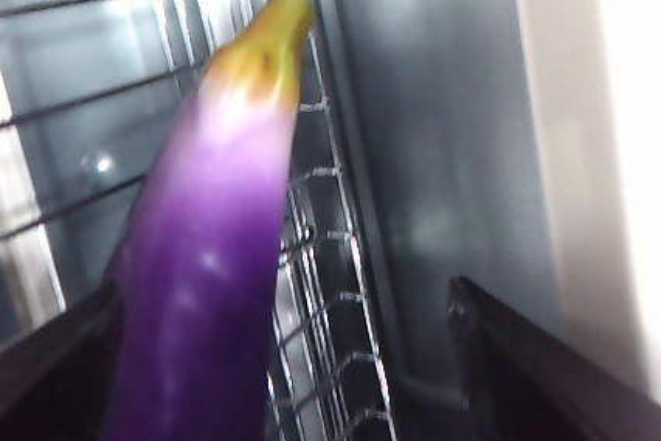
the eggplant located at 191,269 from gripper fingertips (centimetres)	2.0
